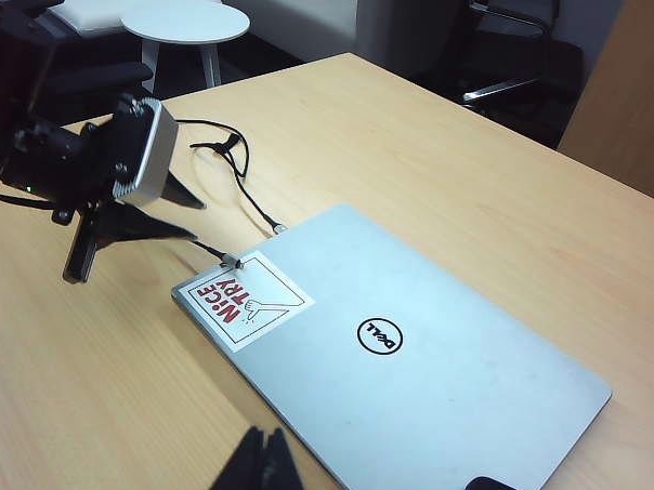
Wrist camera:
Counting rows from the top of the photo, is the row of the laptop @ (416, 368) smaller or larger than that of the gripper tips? smaller
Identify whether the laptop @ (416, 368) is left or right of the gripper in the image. right
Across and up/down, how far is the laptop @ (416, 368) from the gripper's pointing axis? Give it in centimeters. 8.9 cm right and 21.1 cm down
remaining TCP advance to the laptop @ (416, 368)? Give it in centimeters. 24.1 cm
